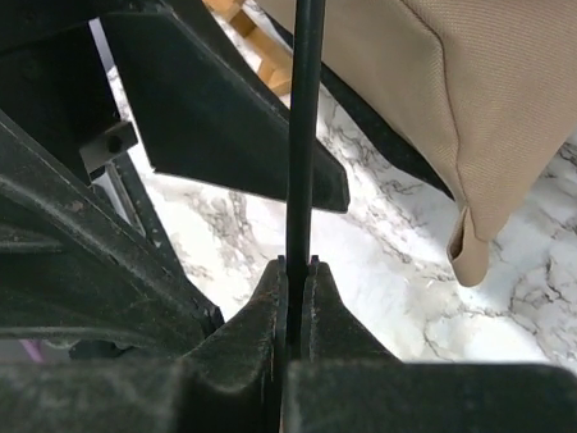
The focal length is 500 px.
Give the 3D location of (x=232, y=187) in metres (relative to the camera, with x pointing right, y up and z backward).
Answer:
(-0.017, 0.009, -0.160)

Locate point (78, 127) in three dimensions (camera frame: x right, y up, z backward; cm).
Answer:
(-6.9, 2.9, -16.9)

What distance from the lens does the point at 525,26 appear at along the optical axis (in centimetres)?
13.9

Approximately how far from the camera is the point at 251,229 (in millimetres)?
458

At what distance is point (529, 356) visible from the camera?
1.022 ft

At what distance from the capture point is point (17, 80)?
0.14 metres

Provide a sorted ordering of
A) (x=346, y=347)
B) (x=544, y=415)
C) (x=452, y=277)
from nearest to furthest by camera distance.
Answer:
1. (x=544, y=415)
2. (x=346, y=347)
3. (x=452, y=277)

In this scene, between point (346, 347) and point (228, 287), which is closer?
point (346, 347)

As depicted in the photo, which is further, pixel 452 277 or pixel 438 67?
pixel 452 277

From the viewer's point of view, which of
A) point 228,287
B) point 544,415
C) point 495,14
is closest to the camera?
point 544,415

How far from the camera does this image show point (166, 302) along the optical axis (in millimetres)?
96

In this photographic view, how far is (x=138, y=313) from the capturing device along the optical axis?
10.2 centimetres

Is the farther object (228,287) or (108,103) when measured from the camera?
(228,287)

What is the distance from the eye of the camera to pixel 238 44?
1.786ft

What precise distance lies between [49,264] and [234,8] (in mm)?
460

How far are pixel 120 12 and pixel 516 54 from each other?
116 millimetres

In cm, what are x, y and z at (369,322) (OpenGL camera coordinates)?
(6.1, -7.9, -37.4)

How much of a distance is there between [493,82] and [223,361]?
0.12 metres

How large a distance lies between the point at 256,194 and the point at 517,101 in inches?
3.52

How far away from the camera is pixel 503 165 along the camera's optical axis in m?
0.18

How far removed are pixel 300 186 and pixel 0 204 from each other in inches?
2.38

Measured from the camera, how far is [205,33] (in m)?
0.14

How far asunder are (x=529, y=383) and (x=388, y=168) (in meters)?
0.38
